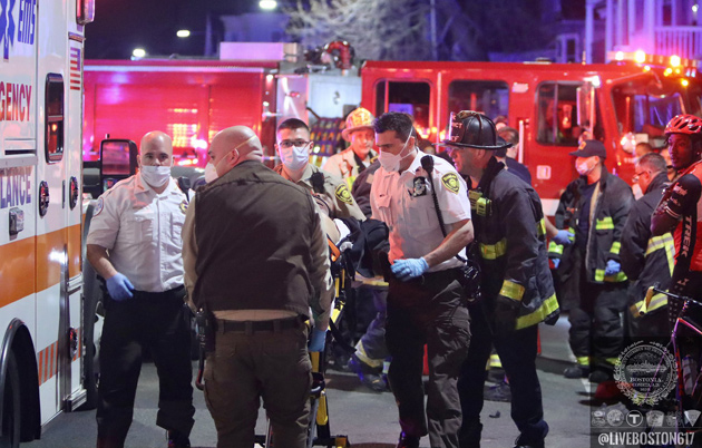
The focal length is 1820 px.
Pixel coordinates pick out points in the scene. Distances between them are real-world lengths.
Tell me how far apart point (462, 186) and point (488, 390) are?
494 centimetres

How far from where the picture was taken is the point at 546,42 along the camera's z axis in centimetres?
6969

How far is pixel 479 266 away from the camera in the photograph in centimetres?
1109

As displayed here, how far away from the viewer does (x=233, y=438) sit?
26.8 ft

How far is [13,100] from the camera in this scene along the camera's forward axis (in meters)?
8.95

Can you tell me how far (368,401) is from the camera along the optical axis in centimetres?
1477

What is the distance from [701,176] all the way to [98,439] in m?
3.79

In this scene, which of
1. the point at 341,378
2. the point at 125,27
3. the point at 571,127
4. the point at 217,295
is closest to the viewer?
the point at 217,295

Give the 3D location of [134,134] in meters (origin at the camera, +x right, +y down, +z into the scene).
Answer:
(-2.97, -1.23, 24.98)

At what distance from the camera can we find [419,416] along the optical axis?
428 inches

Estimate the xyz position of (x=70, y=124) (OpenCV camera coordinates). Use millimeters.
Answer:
(-1732, -616, 11266)

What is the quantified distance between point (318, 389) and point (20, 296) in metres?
1.64

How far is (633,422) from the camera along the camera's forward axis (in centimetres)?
1301

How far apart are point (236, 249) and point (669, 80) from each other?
15953 mm

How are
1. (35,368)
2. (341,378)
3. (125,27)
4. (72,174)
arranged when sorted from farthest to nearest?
(125,27)
(341,378)
(72,174)
(35,368)

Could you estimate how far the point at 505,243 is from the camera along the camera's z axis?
36.6 feet

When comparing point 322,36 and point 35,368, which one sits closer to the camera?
point 35,368

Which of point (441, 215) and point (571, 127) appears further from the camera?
point (571, 127)

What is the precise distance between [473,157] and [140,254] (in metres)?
2.14

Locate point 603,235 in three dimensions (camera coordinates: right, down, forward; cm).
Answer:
(230, 11, 1661)

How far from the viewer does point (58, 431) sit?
497 inches

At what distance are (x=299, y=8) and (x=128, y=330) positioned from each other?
54639 millimetres

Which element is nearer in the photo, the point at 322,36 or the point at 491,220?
the point at 491,220
